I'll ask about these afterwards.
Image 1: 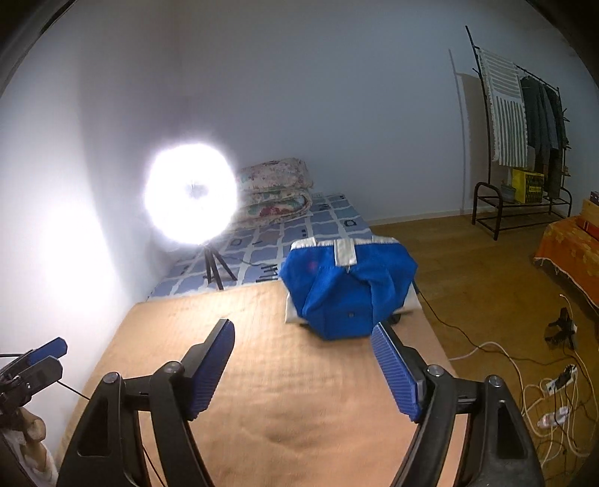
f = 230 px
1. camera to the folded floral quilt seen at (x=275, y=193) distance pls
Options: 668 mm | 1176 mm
1176 mm
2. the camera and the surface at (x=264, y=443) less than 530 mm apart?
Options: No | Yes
Yes
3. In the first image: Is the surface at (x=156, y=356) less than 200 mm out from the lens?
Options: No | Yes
No
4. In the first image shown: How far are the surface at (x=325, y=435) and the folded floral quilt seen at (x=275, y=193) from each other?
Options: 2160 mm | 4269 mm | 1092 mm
1092 mm
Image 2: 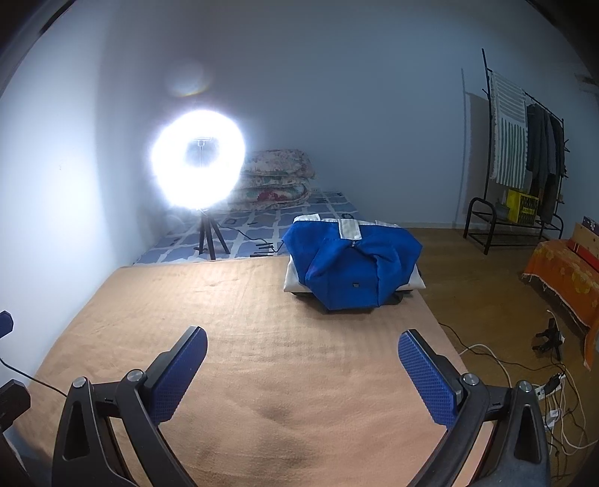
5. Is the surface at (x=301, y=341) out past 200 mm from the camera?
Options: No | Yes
Yes
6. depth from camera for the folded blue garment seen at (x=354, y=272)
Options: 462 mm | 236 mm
462 mm
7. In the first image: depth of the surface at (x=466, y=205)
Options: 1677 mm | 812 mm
1677 mm
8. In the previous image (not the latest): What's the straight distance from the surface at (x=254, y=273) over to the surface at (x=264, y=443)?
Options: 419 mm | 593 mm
593 mm
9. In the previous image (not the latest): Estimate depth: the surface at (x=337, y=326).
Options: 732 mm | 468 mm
468 mm
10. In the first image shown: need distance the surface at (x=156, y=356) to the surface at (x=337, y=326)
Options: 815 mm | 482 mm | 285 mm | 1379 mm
482 mm
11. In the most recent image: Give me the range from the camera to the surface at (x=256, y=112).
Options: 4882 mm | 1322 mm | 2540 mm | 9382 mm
1322 mm
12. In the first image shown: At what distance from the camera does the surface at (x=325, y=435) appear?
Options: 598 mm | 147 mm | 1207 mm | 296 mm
296 mm
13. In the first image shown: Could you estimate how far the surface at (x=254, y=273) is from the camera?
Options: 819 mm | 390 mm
819 mm
